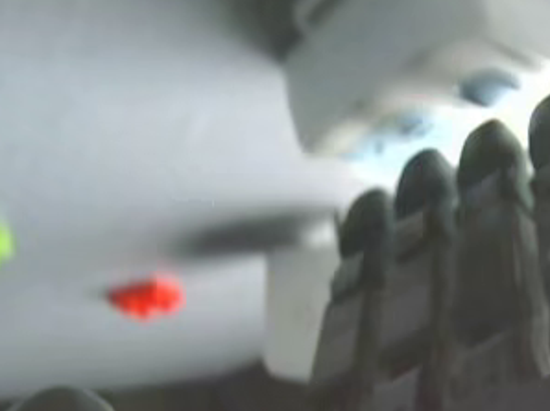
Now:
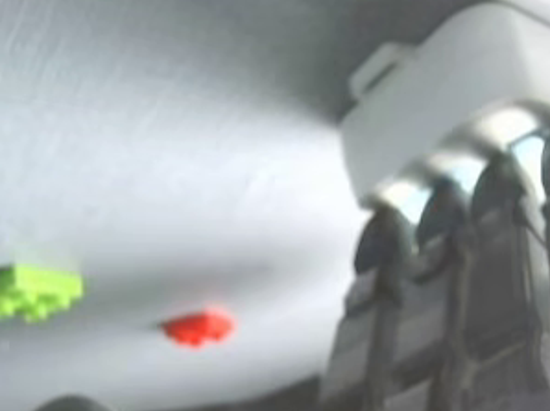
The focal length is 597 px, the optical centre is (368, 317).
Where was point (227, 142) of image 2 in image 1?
[160, 75]
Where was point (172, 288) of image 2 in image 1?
[113, 249]
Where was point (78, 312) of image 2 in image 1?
[9, 273]
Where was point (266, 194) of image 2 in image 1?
[208, 142]
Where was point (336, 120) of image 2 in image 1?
[279, 56]
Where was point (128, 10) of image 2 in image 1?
out of view
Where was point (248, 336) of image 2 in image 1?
[197, 307]
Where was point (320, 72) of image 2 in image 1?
out of view
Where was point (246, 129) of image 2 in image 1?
[180, 60]
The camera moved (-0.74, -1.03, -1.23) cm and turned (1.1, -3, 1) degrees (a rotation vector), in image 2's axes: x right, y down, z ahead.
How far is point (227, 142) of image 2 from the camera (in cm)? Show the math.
Same point in image 1: (160, 75)
Lens distortion: small
Corrected for the turn = (160, 75) rotated by (-1.1, 3, -1) degrees = (192, 95)
Shift in y = 95 − 142 = -47 px
Pixels from centre = 95 − 317 = -222 px
Depth = (focal length × move down − pixels from centre × move ahead) ÷ shift = (597 × (-1.03) − (-222) × (-1.23)) ÷ (-47) = (-614.91 − 273.06) ÷ (-47) = -887.97 ÷ (-47) = 18.9 cm
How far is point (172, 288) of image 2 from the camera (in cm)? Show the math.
Same point in image 1: (113, 249)
Lens distortion: small
Corrected for the turn = (113, 249) rotated by (-1.1, 3, -1) degrees = (149, 266)
Shift in x = 149 − 172 = -23 px
Pixels from centre = 149 − 368 = -219 px
Depth = (focal length × move right − pixels from centre × move ahead) ÷ shift = (597 × (-0.74) − (-219) × (-1.23)) ÷ (-23) = (-441.78 − 269.37) ÷ (-23) = -711.15 ÷ (-23) = 30.9 cm
